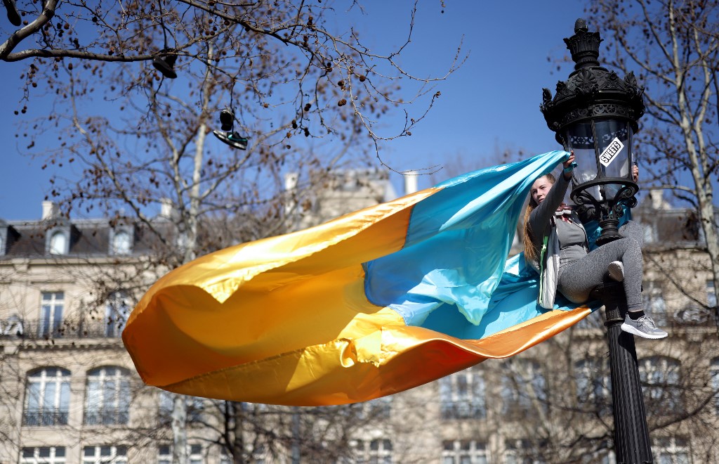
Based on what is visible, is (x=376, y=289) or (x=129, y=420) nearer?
(x=376, y=289)

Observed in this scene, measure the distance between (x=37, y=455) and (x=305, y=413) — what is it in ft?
43.6

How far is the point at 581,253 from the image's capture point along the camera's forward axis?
6.76m

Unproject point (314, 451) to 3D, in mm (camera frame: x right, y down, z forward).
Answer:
(-1059, 5211, 20609)

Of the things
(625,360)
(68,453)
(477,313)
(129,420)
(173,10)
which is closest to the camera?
(625,360)

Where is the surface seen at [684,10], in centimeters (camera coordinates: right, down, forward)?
(611, -414, 1628)

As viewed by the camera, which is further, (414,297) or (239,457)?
(239,457)

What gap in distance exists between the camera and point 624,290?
5.99 m

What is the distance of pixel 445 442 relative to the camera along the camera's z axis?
3384 cm

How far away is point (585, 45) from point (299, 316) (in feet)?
10.2

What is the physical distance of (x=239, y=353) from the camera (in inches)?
273

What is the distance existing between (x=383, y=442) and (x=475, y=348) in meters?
28.7

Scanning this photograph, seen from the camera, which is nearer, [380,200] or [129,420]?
[129,420]

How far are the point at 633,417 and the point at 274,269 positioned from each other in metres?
2.69

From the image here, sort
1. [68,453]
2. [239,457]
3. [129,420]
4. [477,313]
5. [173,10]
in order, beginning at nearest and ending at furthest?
[477,313] → [173,10] → [239,457] → [129,420] → [68,453]

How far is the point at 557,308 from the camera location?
7.03 meters

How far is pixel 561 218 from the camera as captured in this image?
6938 millimetres

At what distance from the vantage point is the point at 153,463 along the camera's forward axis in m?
25.1

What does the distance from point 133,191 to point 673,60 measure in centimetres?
1125

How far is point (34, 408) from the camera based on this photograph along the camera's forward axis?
20203 millimetres

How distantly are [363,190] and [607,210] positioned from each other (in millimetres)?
34585

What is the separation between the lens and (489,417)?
3123cm

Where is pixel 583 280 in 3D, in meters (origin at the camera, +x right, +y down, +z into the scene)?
(1.67, 0.36, 6.45)
